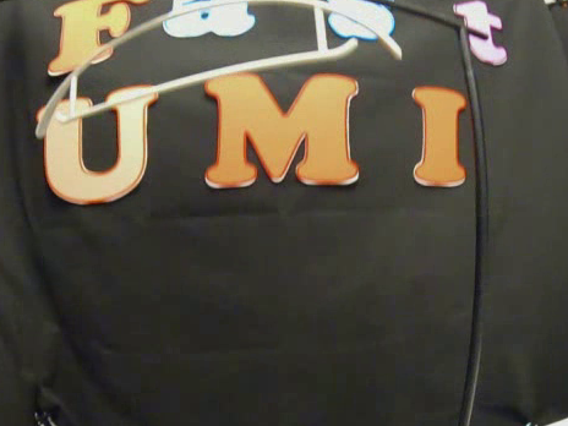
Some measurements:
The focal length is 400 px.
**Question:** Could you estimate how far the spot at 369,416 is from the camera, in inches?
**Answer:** 38.4 inches

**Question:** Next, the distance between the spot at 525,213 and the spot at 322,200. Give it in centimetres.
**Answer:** 62.2 centimetres

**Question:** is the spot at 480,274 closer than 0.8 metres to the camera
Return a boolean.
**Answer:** True

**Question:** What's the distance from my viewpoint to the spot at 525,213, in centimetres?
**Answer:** 101.3 centimetres

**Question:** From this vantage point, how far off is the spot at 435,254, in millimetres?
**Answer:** 984 millimetres

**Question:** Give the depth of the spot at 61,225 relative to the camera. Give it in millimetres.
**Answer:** 904 millimetres

